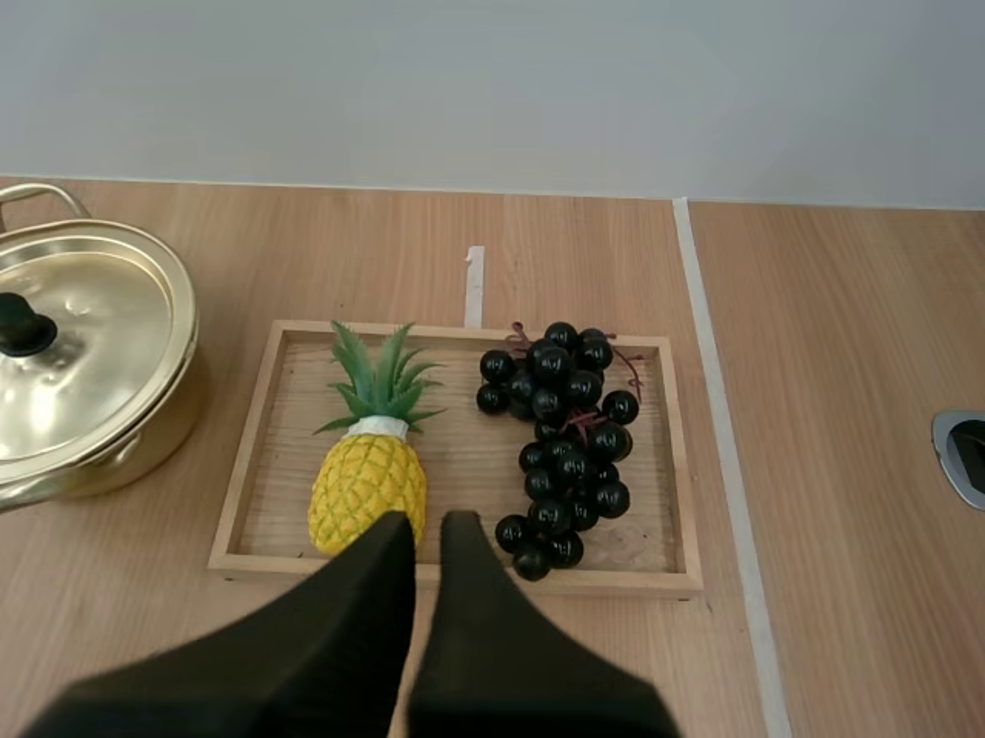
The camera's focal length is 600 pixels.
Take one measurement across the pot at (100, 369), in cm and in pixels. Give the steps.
Actual size ≈ 16.0 cm
Edges: (102, 222), (102, 491)
Apparent size = 491 − 222 = 269 px
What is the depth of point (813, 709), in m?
0.306
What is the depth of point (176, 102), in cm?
41.6
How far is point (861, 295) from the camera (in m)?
0.440
